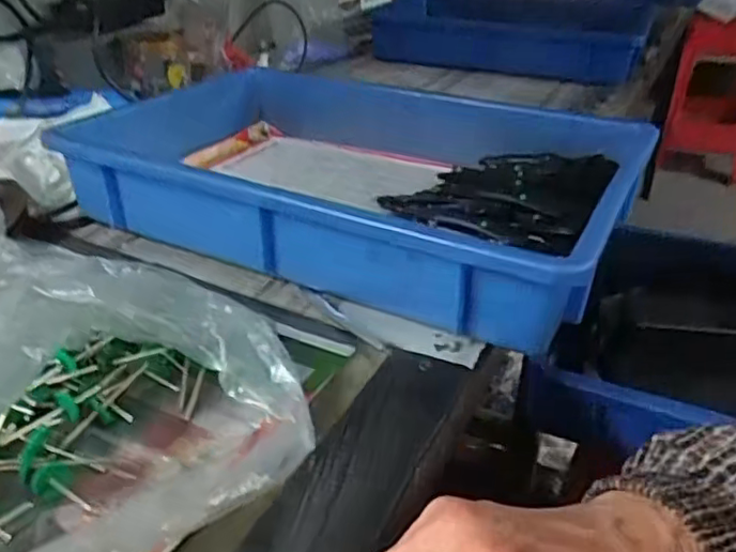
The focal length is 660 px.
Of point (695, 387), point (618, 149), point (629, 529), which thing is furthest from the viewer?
point (695, 387)

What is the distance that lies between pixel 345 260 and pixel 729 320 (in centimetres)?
41.4

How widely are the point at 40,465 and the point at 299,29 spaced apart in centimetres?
106.8

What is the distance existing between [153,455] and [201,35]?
82.8cm

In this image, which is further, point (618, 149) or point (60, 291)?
point (618, 149)

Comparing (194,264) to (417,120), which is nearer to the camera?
(194,264)

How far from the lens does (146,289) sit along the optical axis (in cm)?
36.3

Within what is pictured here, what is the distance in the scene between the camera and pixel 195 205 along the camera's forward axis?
1.629 feet

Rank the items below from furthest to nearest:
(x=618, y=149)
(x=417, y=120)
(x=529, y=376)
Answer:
(x=417, y=120) → (x=618, y=149) → (x=529, y=376)

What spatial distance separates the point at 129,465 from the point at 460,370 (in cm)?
19.0

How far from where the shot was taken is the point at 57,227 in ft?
1.962

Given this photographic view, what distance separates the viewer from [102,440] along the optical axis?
13.80 inches

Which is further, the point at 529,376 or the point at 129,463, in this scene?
the point at 529,376

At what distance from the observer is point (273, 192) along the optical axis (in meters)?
0.443

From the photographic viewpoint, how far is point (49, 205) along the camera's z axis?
60.8 cm

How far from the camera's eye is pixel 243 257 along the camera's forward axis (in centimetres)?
50.2

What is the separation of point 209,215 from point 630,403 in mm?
341

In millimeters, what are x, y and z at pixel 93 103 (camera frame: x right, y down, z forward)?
(-300, -189, 725)

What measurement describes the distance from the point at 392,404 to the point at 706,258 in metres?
0.434

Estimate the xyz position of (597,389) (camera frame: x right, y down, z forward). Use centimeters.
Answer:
(17.0, 8.4, 49.3)

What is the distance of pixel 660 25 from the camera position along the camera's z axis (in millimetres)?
1180

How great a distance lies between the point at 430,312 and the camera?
438 mm

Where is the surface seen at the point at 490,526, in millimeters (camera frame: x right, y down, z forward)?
(38, 77, 205)
